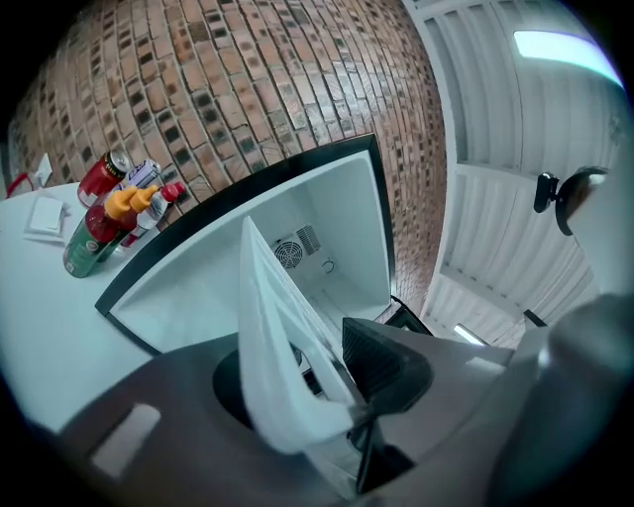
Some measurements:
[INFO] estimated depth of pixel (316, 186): 335 millimeters
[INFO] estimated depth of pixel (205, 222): 124 millimeters
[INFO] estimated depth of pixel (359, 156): 174 millimeters
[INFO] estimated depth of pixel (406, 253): 1045 millimeters
